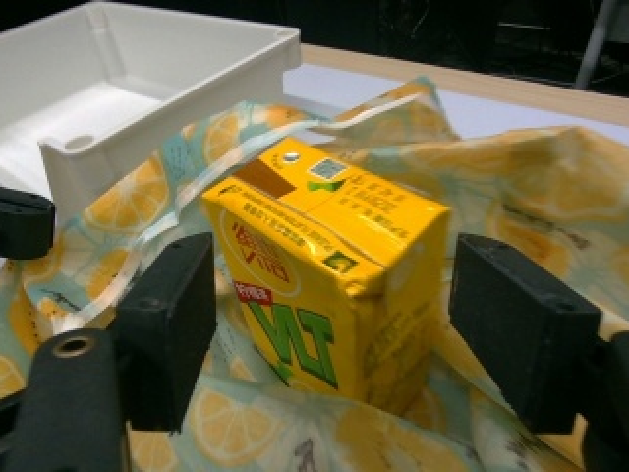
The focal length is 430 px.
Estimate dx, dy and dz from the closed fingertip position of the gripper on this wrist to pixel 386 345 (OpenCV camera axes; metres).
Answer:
(0.017, 0.026, 0.015)

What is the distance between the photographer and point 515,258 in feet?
0.280

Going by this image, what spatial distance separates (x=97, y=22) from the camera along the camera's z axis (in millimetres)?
455

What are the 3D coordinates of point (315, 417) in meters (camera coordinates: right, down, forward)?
(0.000, 0.052, 0.122)

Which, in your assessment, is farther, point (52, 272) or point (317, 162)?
point (52, 272)

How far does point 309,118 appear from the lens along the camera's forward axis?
18.4 centimetres

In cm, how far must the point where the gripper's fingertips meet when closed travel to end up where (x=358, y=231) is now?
1.1

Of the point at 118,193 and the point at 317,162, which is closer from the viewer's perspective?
the point at 317,162

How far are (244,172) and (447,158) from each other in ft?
0.249

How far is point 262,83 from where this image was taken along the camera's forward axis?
307 millimetres

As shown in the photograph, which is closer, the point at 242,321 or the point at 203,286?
the point at 203,286

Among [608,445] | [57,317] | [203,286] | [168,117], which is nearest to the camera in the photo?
[608,445]

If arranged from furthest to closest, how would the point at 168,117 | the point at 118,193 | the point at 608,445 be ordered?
the point at 168,117 → the point at 118,193 → the point at 608,445

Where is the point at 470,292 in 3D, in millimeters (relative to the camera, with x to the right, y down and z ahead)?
(33, 12, 91)

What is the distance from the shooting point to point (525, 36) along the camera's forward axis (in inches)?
75.04

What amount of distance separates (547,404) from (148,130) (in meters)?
0.236

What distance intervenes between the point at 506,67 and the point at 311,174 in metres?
2.040

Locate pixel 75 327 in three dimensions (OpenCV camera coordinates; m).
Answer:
(-0.101, 0.039, 0.175)

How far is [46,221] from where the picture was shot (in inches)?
6.96

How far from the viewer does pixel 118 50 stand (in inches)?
18.60

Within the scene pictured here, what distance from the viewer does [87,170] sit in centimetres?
22.5

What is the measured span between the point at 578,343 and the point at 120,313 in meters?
0.072

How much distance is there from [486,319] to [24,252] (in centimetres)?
18.0

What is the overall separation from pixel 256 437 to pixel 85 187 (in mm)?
176

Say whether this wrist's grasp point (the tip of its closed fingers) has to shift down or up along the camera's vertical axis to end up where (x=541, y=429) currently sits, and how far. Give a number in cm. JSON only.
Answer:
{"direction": "down", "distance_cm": 2.6}

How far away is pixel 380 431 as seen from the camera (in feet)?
0.397

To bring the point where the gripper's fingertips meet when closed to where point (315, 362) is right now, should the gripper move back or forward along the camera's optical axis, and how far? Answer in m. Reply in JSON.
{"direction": "forward", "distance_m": 0.029}
